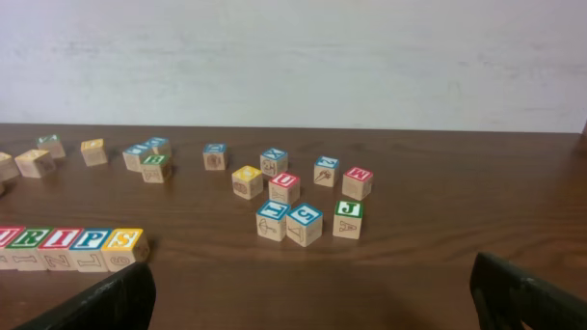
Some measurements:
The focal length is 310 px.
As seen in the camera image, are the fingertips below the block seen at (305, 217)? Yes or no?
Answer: yes
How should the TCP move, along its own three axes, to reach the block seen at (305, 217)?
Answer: left: 0.2 cm / down: 11.4 cm / forward: 21.6 cm
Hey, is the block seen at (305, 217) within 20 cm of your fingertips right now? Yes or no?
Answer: no
